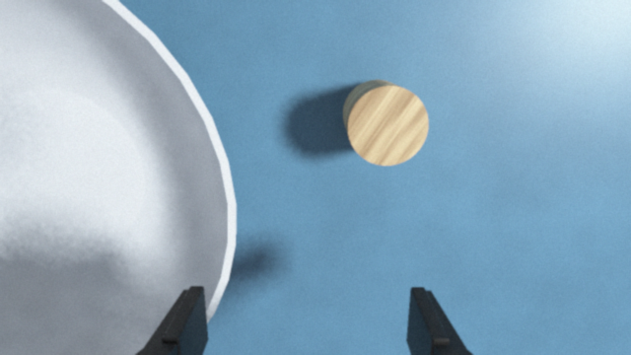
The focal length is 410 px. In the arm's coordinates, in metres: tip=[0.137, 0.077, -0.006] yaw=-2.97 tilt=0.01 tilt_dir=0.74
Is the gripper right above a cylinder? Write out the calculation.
Cylinder: pixel (385, 122)
Going straight down, the gripper lands at: (311, 228)
Error right in the picture ≈ 0.028 m
Error up in the picture ≈ 0.058 m
Picture right, in the arm's axes = (cos(yaw), sin(yaw)) = (cos(-2.97), sin(-2.97)) = (-0.985, -0.171)
Picture up, in the arm's axes = (-sin(yaw), cos(yaw)) = (0.171, -0.985)
Move = error right · picture right + error up · picture up = 0.028 · (-0.985, -0.171) + 0.058 · (0.171, -0.985) = (-0.018, -0.062) m
New position = tip + move = (0.137, 0.077) + (-0.018, -0.062) = (0.119, 0.015) m
Distance to move = √((-0.018)² + (-0.062)²) = 0.065 m
Lined up (within 0.02 m)? 0.065 ≥ 0.02, so no
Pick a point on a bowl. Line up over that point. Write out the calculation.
Bowl: pixel (103, 181)
Going straight down, the gripper lands at: (311, 228)
Error right in the picture ≈ -0.097 m
Error up in the picture ≈ 0.024 m
Picture right, in the arm's axes = (cos(yaw), sin(yaw)) = (cos(-2.97), sin(-2.97)) = (-0.985, -0.171)
Picture up, in the arm's axes = (-sin(yaw), cos(yaw)) = (0.171, -0.985)
Move = error right · picture right + error up · picture up = -0.097 · (-0.985, -0.171) + 0.024 · (0.171, -0.985) = (0.100, -0.007) m
New position = tip + move = (0.137, 0.077) + (0.100, -0.007) = (0.237, 0.070) m
Distance to move = √(0.100² + (-0.007)²) = 0.100 m
Lined up before moving (within 0.02 m)? 0.100 ≥ 0.02, so no
